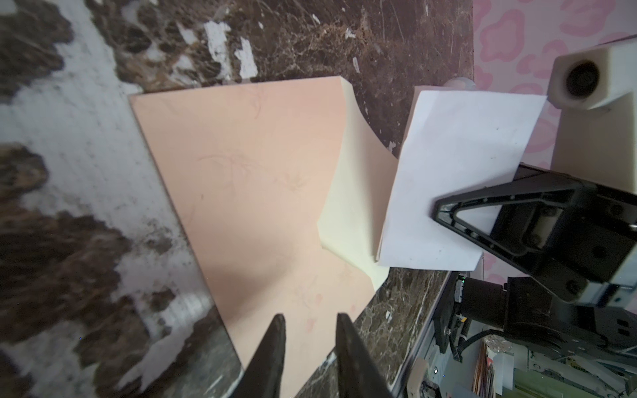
pixel (170, 147) depth estimate: 8.4 centimetres.
spatial distance pixel (170, 147) to pixel (460, 63): 49.2 centimetres.
pixel (503, 52) distance from lens: 48.5 centimetres.
pixel (293, 139) camera distance: 12.6 centimetres.
closer to viewer pixel (198, 144) vs pixel (288, 21): Pixel (198, 144).
pixel (198, 144)–pixel (293, 139) distance: 5.1 centimetres.
